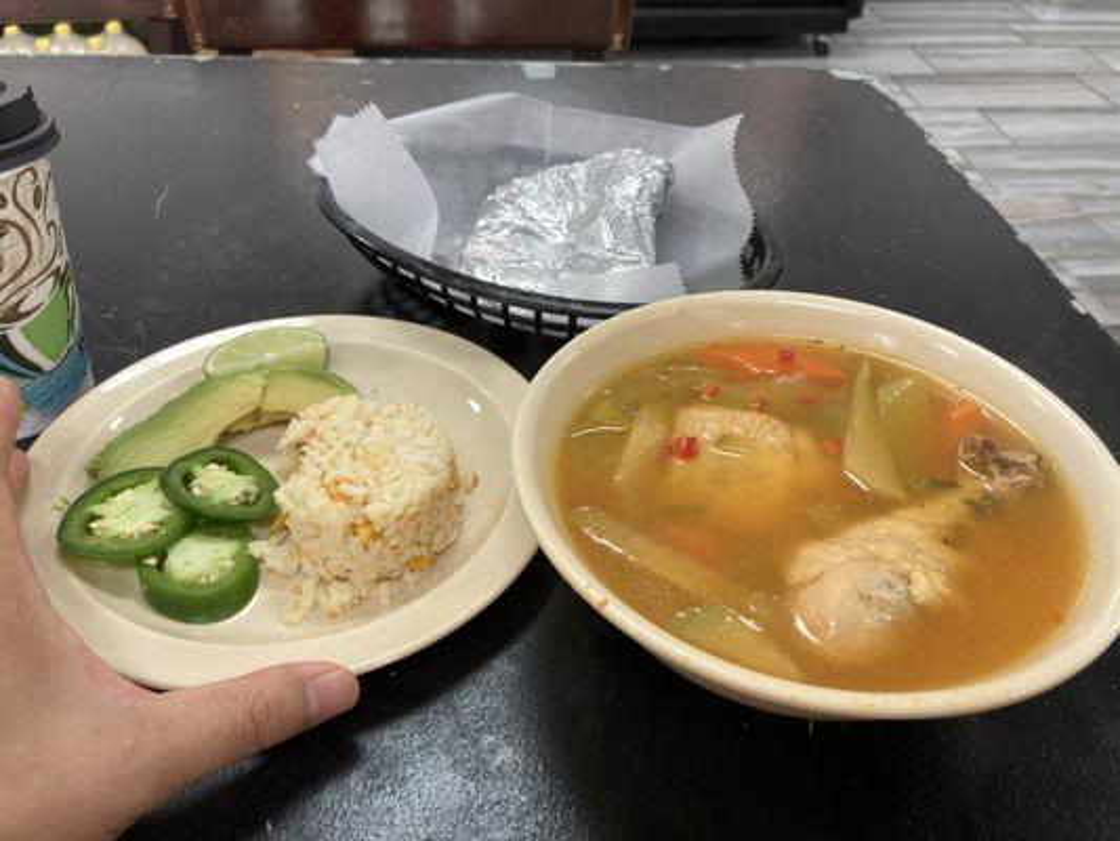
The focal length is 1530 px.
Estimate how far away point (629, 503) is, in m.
0.57
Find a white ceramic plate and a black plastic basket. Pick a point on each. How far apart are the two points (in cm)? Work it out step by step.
White ceramic plate: pixel (257, 627), depth ≈ 56.8 cm
Black plastic basket: pixel (509, 297), depth ≈ 65.0 cm
Gap across the image ≈ 15.7 cm
Depth gap = 65.0 - 56.8 = 8.2 cm
Distance = sqrt(gap across the image^2 + depth gap^2) = sqrt(15.7^2 + 8.2^2) = 17.7 cm
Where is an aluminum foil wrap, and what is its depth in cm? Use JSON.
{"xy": [568, 221], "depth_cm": 79.0}
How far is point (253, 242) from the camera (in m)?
0.80
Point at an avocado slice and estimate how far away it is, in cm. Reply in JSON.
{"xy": [181, 423], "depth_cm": 63.0}
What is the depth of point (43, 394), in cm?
63.6
